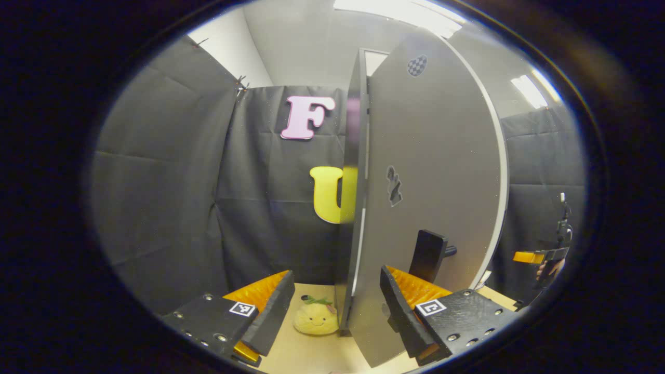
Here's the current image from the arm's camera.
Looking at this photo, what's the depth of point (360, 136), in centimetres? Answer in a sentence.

The distance from the camera to point (360, 136) is 32.8 centimetres.

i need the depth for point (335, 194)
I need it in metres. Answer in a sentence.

Point (335, 194) lies at roughly 0.831 metres from the camera.

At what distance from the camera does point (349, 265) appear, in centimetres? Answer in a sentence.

Along the camera's viewing axis, point (349, 265) is 33.8 centimetres out.

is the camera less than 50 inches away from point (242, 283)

yes

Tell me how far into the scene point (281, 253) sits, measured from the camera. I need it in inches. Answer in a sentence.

The z-distance from the camera to point (281, 253) is 32.2 inches.

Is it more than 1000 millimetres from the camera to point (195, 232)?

no

